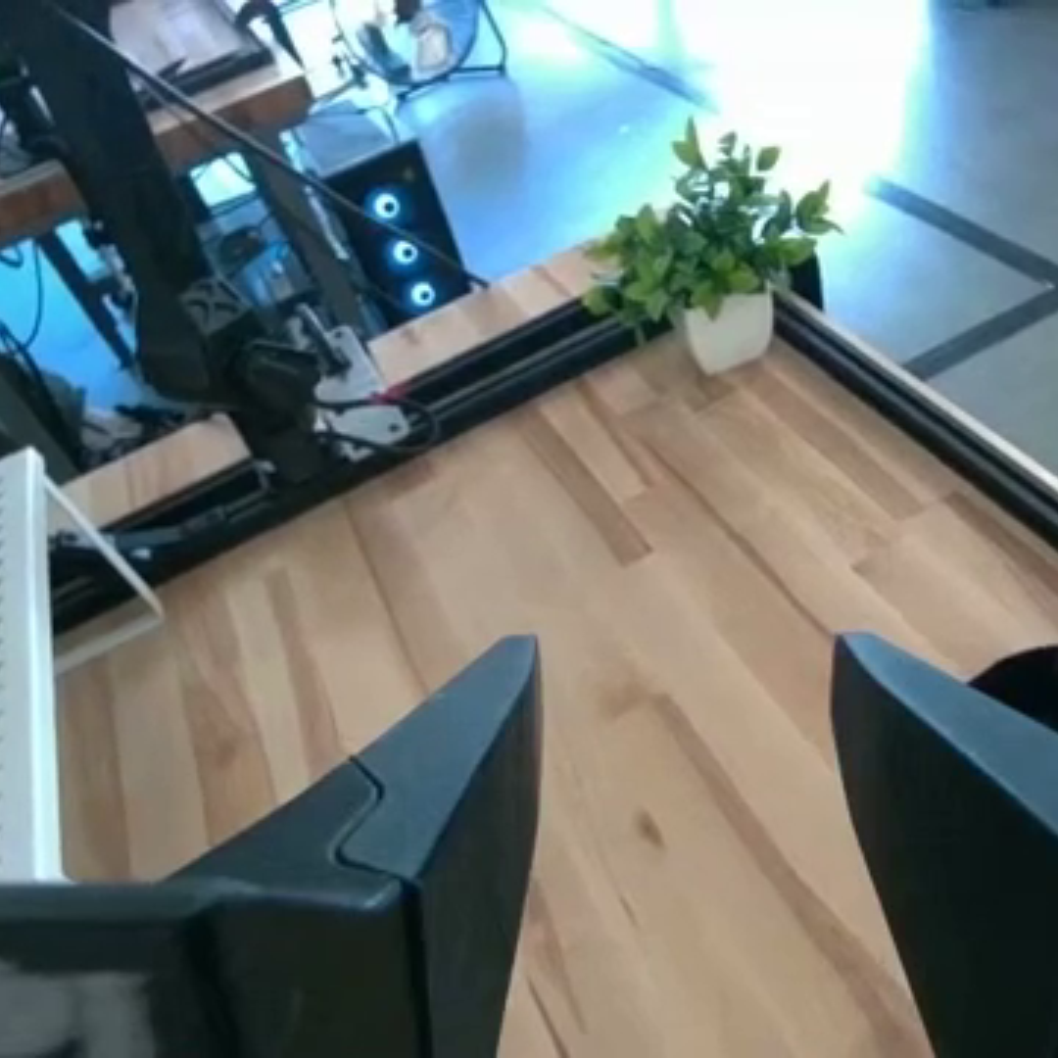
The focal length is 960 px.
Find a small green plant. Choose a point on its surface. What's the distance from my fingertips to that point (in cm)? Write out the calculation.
Where the fingertips would meet: pixel (711, 684), depth ≈ 10.9 cm
Small green plant: pixel (703, 251), depth ≈ 62.9 cm
Forward = object depth − fingertip depth = 62.9 − 10.9 = 52.0 cm
Right of the fingertips ≈ 4.6 cm
Down from the fingertips ≈ -19.6 cm
Straight-line distance = √(forward² + right² + down²) = √(52.0² + 4.6² + (-19.6)²) = 55.8 cm
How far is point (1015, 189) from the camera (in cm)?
238.9
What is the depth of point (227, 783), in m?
0.56
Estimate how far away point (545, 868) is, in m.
0.48
